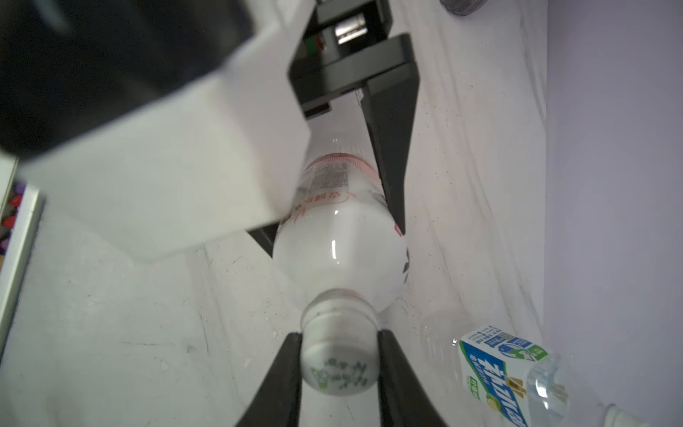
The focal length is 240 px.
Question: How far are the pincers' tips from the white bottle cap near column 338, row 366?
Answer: 0.6 inches

